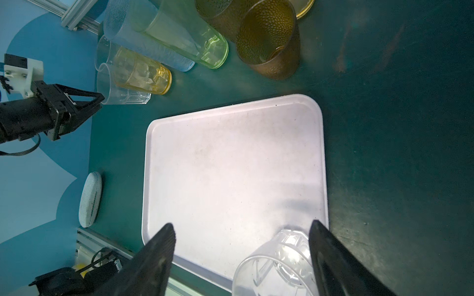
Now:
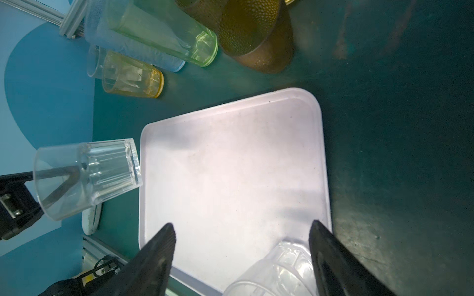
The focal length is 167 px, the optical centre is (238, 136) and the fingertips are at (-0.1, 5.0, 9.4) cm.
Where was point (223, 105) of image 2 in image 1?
[232, 106]
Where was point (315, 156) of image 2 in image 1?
[315, 155]
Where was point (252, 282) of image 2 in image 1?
[262, 256]
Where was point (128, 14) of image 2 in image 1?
[156, 20]
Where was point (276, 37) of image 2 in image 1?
[289, 50]
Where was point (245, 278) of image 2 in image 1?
[255, 254]
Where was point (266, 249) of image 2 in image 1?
[268, 236]
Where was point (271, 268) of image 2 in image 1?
[276, 247]
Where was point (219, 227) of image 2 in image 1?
[224, 217]
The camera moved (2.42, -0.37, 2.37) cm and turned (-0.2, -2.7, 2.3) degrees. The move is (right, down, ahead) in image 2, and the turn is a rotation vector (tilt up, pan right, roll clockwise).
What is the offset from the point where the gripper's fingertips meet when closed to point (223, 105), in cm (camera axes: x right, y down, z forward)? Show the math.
In image 1: (232, 106)
Lens distortion: small
With the camera's turn undone = (232, 106) rotated by (0.2, 2.7, -2.3) degrees = (239, 106)
Disparity in x = 239 - 223 = 16 px
Pixels from centre = 239 - 238 = 1 px
Depth = (focal length * move right - pixels from centre * move ahead) / disparity = (167 * 2.42 - 1 * 2.37) / 16 = (404.14 - 2.37) / 16 = 401.77 / 16 = 25.1 cm
Right of the camera ≈ -2.2 cm
Down from the camera ≈ -4.4 cm
From the fingertips = (right, down, depth) - fingertips = (-2.2, -4.4, 25.1) - (-0.1, 5.0, 9.4) = (-2.1, -9.4, 15.7) cm
If I closed now, would that point be between the fingertips? no
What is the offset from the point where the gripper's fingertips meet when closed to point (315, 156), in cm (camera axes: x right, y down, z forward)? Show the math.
In image 1: (315, 155)
Lens distortion: small
With the camera's turn undone = (315, 155) rotated by (0.2, 2.7, -2.3) degrees = (325, 152)
Disparity in x = 325 - 315 = 10 px
Pixels from centre = 325 - 238 = 87 px
Depth = (focal length * move right - pixels from centre * move ahead) / disparity = (167 * 2.42 - 87 * 2.37) / 10 = (404.14 - 206.19) / 10 = 197.95 / 10 = 19.8 cm
Right of the camera = (x - centre x) * depth / focal length = (315 - 238) * 19.8 / 167 = 9.1 cm
Down from the camera = (y - centre y) * depth / focal length = (156 - 136) * 19.8 / 167 = 2.4 cm
From the fingertips = (right, down, depth) - fingertips = (9.1, 2.4, 19.8) - (-0.1, 5.0, 9.4) = (9.2, -2.6, 10.4) cm
If I closed now, would that point be between the fingertips? no
